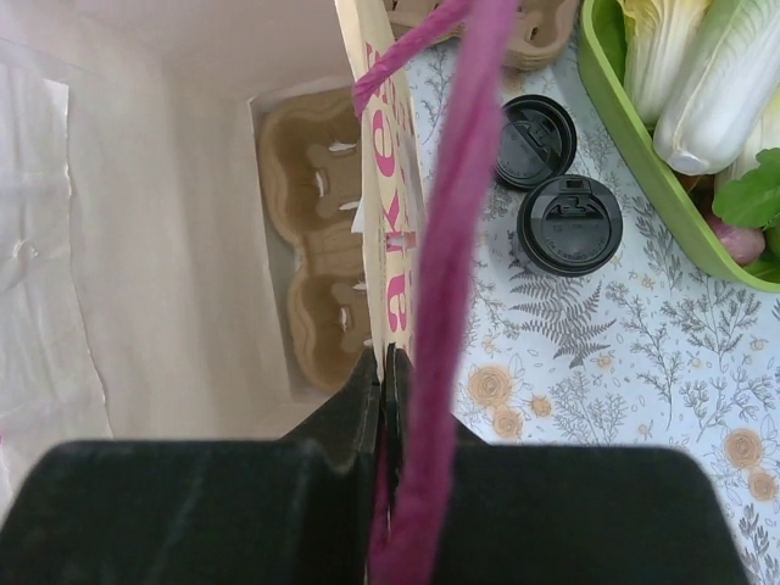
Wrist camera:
Can the hand, opened 2 in, get around the round black lid at (569, 219)?
[a] Yes
[b] No
Answer: [b]
Let me know the depth of the round black lid at (569, 219).
[a] 8.1 in
[b] 11.4 in
[c] 16.1 in
[d] 22.7 in
Answer: [c]
Find the depth of the green tray.
[a] 17.5 in
[b] 10.3 in
[c] 29.7 in
[d] 50.4 in
Answer: [a]
Please estimate how far the round black lid at (569, 219) lies from the green tray at (607, 63).
[a] 3.6 in
[b] 2.0 in
[c] 6.5 in
Answer: [c]
